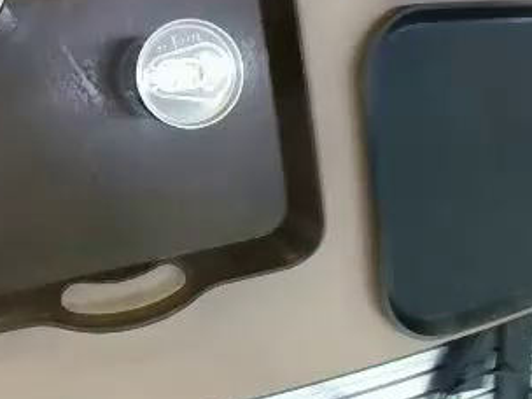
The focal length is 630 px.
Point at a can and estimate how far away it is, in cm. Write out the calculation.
Location: (189, 74)
Edge pixels: (135, 74), (244, 74)
Span in pixels = 244 - 135 = 109 px
Physical span ≈ 5.2 cm
Depth = focal length * physical span / span in pixels = 630 * 5.2 / 109 = 30.1 cm
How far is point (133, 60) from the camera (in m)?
0.390
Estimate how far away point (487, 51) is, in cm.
45.3
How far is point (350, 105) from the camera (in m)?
0.438
